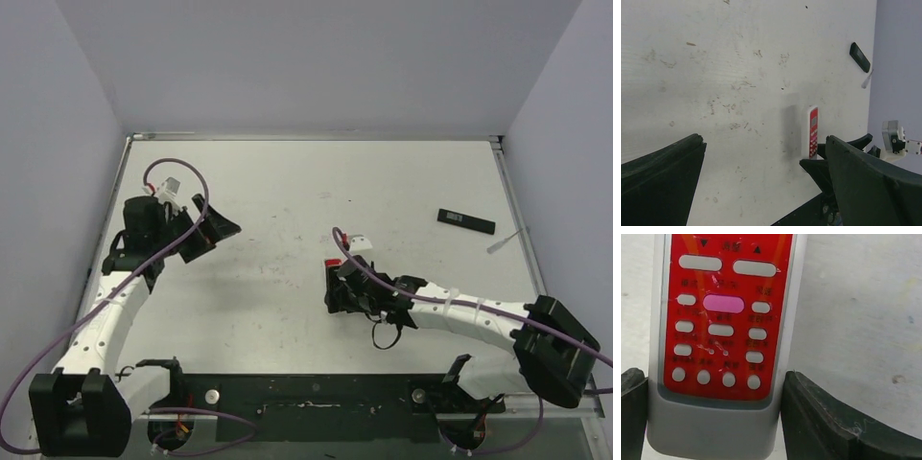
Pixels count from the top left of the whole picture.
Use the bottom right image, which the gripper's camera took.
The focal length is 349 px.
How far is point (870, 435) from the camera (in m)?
0.077
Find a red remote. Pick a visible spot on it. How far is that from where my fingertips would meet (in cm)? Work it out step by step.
Where the fingertips would meet: at (714, 377), depth ≈ 14.9 cm
Red remote: at (728, 263), depth ≈ 12.0 cm
Forward = object depth − fingertip depth = 12.0 − 14.9 = -2.9 cm
Right of the fingertips ≈ 0.6 cm
Down from the fingertips ≈ -4.3 cm
Total distance = √(forward² + right² + down²) = √((-2.9)² + 0.6² + (-4.3)²) = 5.2 cm
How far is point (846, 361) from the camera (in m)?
0.181
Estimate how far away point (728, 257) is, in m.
0.119
